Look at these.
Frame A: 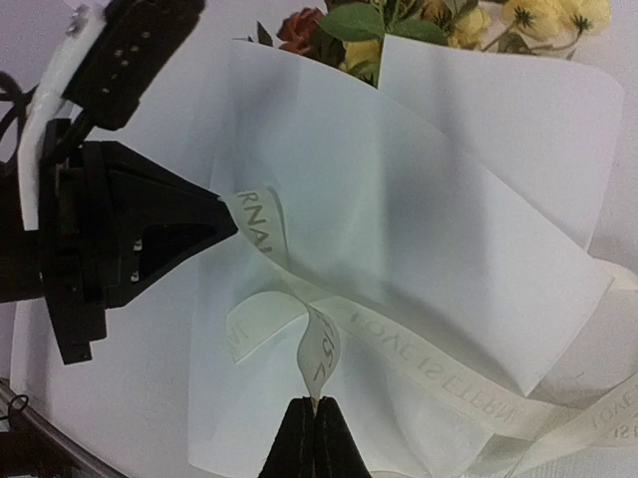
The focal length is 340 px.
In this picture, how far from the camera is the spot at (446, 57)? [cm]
About 18.8 centimeters

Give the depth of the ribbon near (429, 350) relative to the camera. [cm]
About 15.7 centimeters

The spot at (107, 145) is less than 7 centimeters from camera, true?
No

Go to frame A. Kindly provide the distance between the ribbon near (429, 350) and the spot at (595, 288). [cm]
About 9.1 centimeters

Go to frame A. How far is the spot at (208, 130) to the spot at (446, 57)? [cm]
About 24.3 centimeters

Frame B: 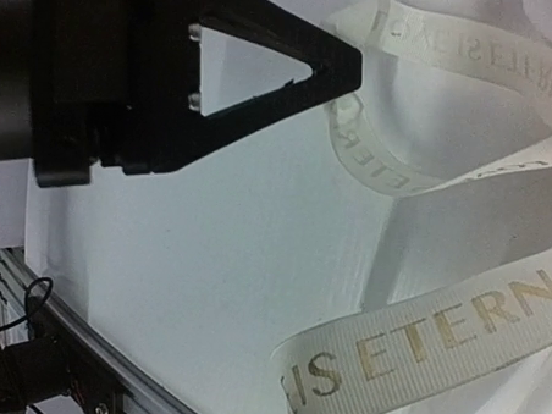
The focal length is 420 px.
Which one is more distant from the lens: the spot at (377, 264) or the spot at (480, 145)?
The spot at (377, 264)

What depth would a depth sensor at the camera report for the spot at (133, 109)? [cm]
About 11.3 centimeters

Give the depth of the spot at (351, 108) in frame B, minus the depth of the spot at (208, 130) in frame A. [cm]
-12.8 centimeters

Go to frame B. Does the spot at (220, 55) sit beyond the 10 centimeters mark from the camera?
Yes

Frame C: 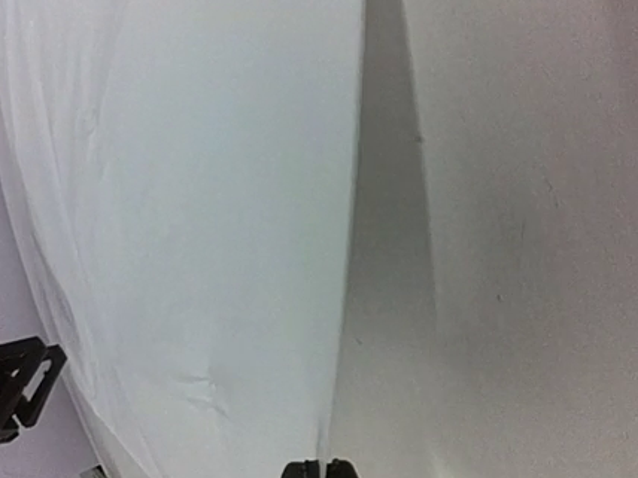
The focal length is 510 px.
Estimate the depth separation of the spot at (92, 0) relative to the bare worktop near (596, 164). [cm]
About 11.4 centimeters

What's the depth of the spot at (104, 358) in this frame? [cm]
About 33.4 centimeters

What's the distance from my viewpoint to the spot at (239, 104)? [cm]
About 11.6 centimeters

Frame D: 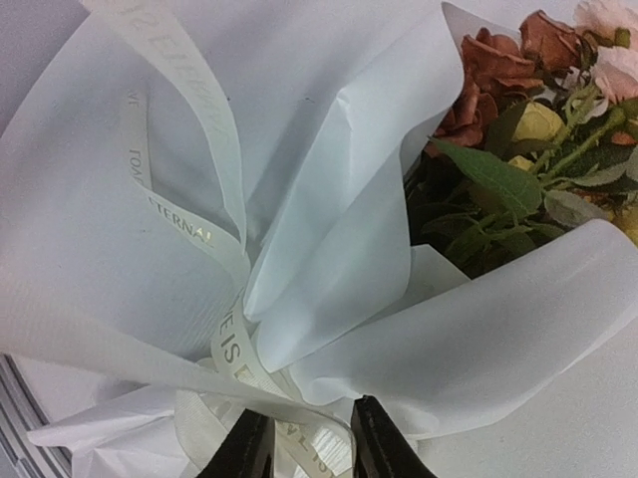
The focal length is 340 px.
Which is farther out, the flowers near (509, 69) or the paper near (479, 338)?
The flowers

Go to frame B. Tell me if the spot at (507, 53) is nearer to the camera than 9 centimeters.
No

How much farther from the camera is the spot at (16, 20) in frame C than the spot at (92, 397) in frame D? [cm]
8.7 centimeters

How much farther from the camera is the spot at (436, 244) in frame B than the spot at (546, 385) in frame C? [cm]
11.0 centimeters

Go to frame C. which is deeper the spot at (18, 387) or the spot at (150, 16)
The spot at (18, 387)

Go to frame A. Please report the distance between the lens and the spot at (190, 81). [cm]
About 38.0 centimeters

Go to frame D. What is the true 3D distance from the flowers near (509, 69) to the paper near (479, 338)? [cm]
About 14.0 centimeters

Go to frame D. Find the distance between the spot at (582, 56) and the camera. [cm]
About 14.5 centimeters

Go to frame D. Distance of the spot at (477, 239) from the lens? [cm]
About 12.3 centimeters

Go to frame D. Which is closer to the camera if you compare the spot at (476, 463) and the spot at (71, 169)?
The spot at (476, 463)

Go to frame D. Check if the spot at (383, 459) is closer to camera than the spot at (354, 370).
Yes

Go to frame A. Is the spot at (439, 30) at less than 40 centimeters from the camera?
Yes

